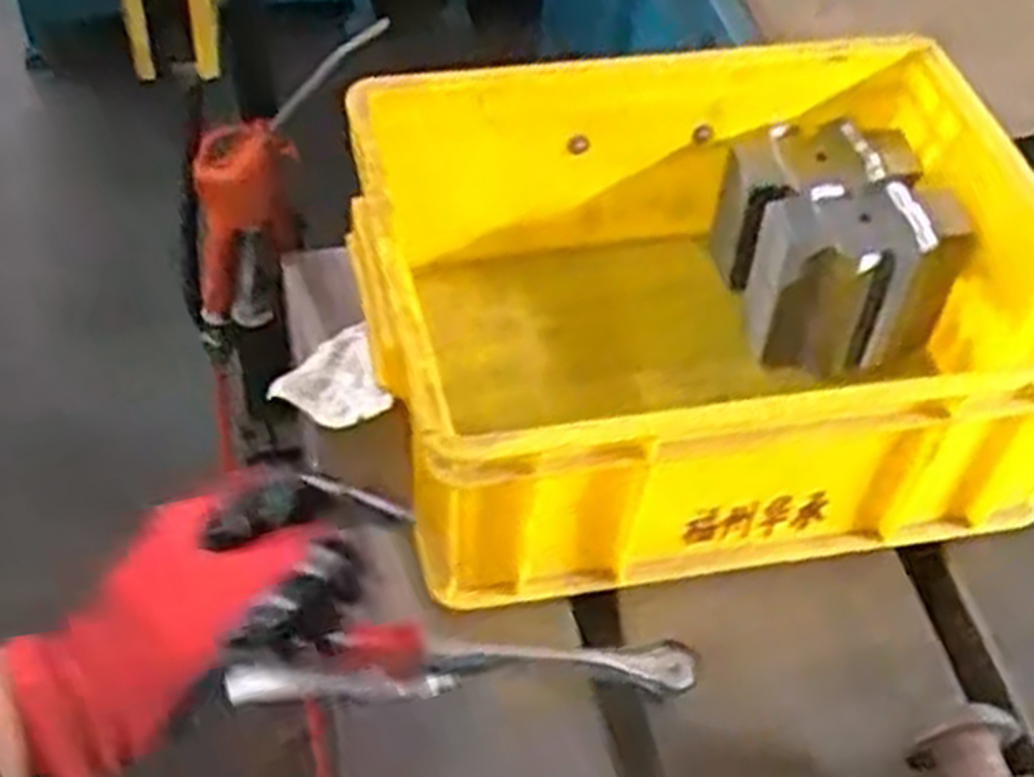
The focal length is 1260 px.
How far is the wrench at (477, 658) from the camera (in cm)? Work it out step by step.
Opposite edges: (225, 676), (696, 667)
Actual span parallel to the image plane: about 22.1 cm
Span in the image = sqrt((696 - 225)^2 + (676 - 667)^2) = 471 px
Depth = focal length * actual span / span in the image = 1260 * 22.1 / 471 = 59.1 cm
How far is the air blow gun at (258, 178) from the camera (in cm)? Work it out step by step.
Opposite edges: (355, 34), (220, 328)
Actual span parallel to the image plane: about 19.9 cm
Span in the image = sqrt((355 - 220)^2 + (328 - 34)^2) = 324 px
Depth = focal length * actual span / span in the image = 1260 * 19.9 / 324 = 77.4 cm
